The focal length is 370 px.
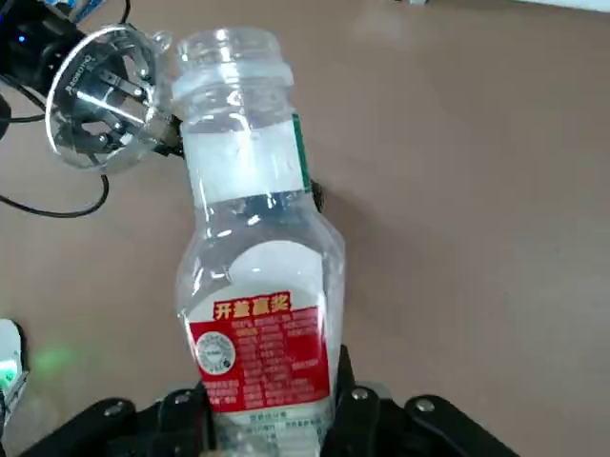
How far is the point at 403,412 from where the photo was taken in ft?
0.344

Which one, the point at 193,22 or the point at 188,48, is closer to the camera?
the point at 188,48

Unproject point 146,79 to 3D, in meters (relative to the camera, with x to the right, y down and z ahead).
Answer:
(-0.127, -0.120, 0.291)

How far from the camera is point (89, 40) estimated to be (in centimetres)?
29.2

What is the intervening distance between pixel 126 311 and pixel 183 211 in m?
0.230

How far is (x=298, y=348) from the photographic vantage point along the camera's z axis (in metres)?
0.109

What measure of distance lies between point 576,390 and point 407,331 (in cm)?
20.2

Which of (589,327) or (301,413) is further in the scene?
(589,327)

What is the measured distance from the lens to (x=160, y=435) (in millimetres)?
86

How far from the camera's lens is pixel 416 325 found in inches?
20.23

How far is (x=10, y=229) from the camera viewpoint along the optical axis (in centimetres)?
90.9

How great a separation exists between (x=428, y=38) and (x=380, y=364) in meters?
0.499

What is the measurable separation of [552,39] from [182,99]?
0.580m

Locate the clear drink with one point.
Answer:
(255, 287)

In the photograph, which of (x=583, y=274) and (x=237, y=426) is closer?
(x=237, y=426)

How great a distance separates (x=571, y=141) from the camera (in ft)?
1.557

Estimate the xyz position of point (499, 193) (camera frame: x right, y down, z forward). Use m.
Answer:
(0.263, -0.049, 0.498)

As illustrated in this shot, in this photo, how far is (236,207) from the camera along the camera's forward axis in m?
0.116
